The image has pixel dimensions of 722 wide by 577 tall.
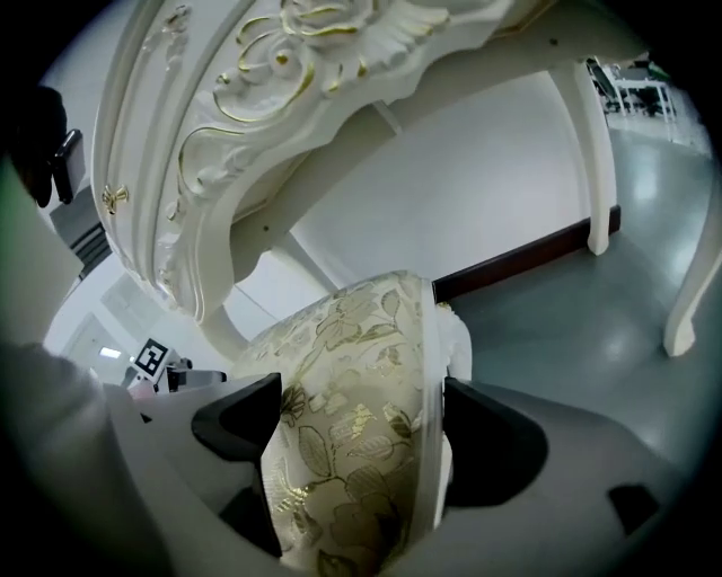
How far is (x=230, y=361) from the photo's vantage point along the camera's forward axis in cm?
28.6

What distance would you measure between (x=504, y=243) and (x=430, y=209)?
0.28 meters

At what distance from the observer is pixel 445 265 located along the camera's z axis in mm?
553

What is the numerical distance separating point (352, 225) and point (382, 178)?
17.3 cm

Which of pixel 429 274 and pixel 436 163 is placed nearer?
pixel 436 163

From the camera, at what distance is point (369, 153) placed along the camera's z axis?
1.243 feet

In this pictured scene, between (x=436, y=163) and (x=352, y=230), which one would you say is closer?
(x=436, y=163)

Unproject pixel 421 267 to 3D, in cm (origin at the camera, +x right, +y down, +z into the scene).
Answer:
(21.5, -8.5, 58.2)

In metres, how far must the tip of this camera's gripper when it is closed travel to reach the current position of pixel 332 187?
0.50

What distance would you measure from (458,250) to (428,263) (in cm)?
11.0

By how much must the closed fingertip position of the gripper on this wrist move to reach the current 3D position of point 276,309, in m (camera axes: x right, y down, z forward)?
(-0.493, 0.054, 0.855)

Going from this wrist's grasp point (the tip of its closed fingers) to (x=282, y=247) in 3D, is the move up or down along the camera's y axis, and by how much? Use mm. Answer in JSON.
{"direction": "up", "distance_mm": 200}

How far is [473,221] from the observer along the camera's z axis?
0.43 m

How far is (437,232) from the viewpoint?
48.5 cm

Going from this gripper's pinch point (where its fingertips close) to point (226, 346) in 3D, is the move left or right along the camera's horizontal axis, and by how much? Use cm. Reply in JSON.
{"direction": "left", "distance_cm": 26.2}

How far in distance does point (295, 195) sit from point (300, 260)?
0.22 meters

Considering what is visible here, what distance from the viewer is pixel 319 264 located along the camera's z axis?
25.86 inches

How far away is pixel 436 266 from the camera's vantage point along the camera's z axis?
567mm

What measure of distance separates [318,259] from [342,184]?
29.6cm

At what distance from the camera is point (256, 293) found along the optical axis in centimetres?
89.4

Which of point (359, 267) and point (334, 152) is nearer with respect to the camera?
point (334, 152)

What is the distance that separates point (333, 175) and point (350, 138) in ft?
0.36

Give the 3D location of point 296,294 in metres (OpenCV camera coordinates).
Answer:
(-0.324, 0.016, 0.831)

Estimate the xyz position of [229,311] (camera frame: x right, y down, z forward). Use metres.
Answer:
(-0.755, 0.116, 0.844)

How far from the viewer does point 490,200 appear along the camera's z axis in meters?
0.38
